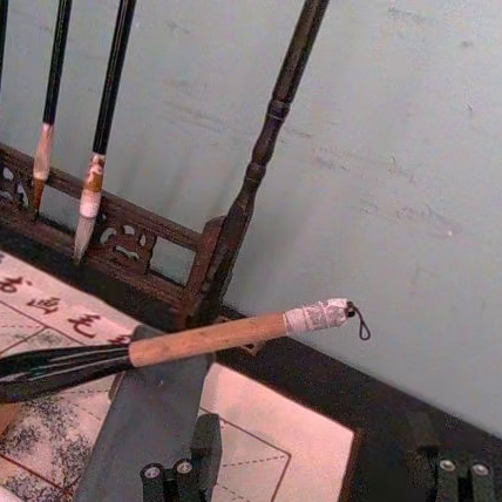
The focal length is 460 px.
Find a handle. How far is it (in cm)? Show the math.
Location: (319, 316)
Endpoints: (129, 355), (347, 310)
Size in the image = √((347 − 129)² + (355 − 310)²) = 223 px
Actual size ≈ 11.3 cm
Distance from the camera = focal length × actual size / size in the image = 460 × 11.3 / 223 = 23.3 cm
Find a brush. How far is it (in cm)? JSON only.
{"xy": [92, 184], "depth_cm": 30.4}
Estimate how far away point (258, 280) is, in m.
0.450
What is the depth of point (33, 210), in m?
0.335
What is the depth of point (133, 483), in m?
0.194
